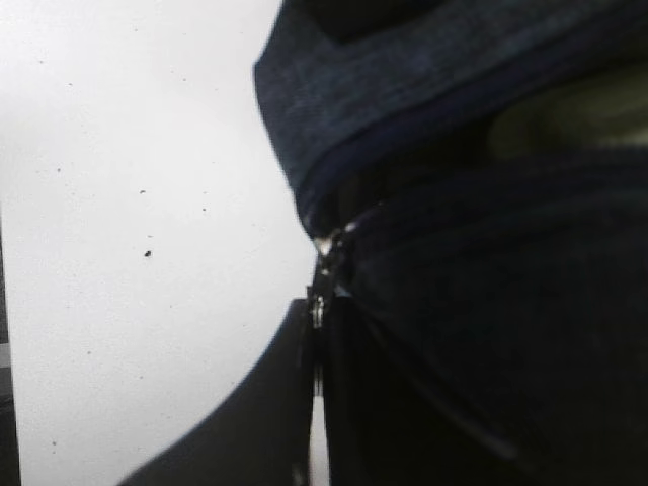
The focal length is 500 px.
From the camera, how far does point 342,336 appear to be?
0.095m

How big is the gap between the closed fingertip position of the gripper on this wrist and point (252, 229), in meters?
0.112

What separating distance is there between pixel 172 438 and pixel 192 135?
0.138 m

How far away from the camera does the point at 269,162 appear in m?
0.238

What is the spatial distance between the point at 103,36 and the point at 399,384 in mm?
268

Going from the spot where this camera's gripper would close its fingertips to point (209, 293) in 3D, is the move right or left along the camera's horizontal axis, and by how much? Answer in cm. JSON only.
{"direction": "left", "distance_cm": 5.0}

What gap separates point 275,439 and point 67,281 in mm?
191

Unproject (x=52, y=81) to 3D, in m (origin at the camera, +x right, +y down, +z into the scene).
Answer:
(-0.145, -0.075, 0.265)

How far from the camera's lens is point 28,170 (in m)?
0.245

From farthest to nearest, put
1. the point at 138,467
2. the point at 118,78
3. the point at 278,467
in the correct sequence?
the point at 118,78
the point at 138,467
the point at 278,467

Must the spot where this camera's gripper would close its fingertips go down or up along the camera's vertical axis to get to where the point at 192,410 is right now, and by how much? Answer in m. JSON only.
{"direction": "down", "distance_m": 0.049}

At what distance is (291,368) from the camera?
85mm

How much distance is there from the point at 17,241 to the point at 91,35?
120 millimetres

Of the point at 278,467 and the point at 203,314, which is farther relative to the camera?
the point at 203,314

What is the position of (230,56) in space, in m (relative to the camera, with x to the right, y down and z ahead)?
(-0.051, -0.089, 0.263)

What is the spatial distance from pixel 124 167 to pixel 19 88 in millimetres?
80

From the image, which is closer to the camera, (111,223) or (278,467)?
(278,467)

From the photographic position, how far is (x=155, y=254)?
0.736 feet

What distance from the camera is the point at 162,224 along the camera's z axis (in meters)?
0.230

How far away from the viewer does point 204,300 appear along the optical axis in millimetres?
215

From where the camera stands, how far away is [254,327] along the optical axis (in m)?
0.209

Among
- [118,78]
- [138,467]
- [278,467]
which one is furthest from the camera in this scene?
[118,78]

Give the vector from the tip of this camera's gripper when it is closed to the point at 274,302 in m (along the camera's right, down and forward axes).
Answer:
(-0.021, 0.008, 0.091)

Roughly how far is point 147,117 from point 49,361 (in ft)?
0.399

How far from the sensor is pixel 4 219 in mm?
236

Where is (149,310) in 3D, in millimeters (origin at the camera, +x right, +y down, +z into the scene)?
(-76, 37, 215)
